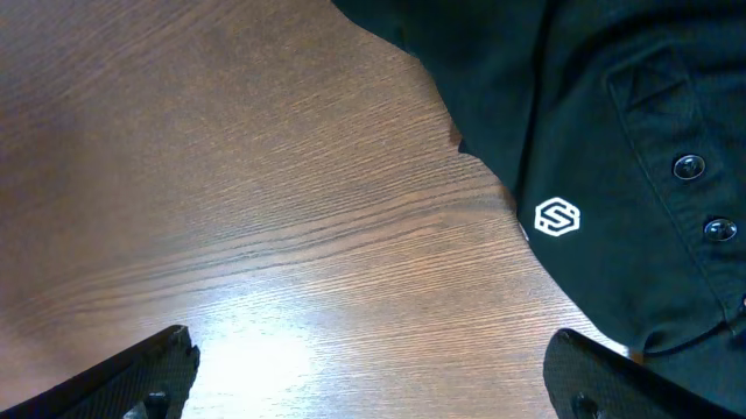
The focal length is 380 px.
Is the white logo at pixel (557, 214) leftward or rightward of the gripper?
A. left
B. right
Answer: B.
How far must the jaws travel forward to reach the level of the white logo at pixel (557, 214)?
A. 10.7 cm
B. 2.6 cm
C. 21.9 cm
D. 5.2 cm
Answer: A.
